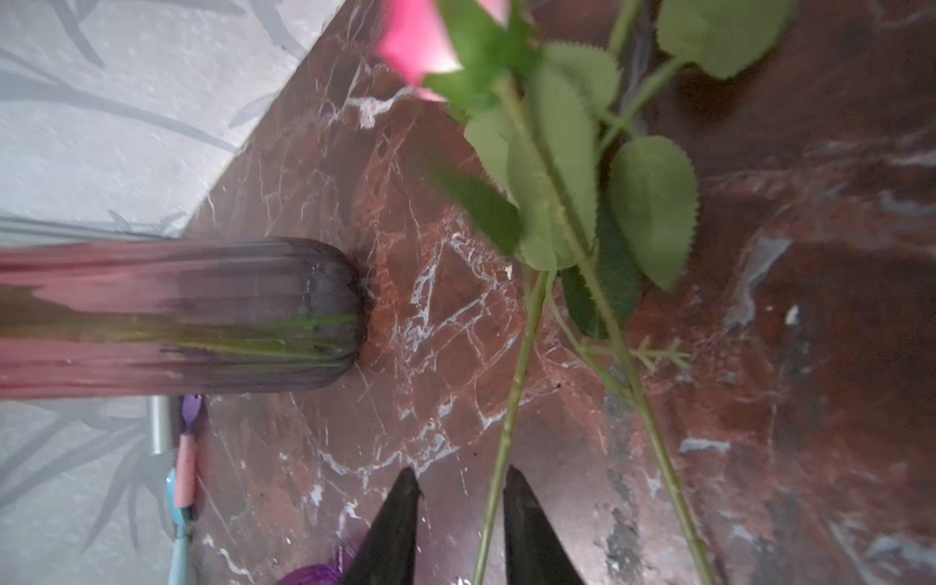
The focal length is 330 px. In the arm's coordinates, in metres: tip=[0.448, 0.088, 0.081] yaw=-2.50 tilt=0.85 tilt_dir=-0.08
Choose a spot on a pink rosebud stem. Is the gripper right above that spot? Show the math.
Pink rosebud stem: at (511, 406)
Going straight down, the gripper lands at: (560, 422)
Gap right in the picture ~ -0.025 m
Gap up in the picture ~ 0.002 m
Picture right, in the arm's axes = (cos(yaw), sin(yaw)) = (cos(-2.50), sin(-2.50)) = (-0.801, -0.598)
Picture up, in the arm's axes = (-sin(yaw), cos(yaw)) = (0.598, -0.801)
Move = gap right * picture right + gap up * picture up = -0.025 * (-0.801, -0.598) + 0.002 * (0.598, -0.801) = (0.021, 0.013) m
Target = tip + move = (0.448, 0.088) + (0.021, 0.013) = (0.469, 0.101) m
Length of the move = sqrt(0.021**2 + 0.013**2) = 0.025 m
Lined up (within 0.02 m)? 0.025 >= 0.02, so no
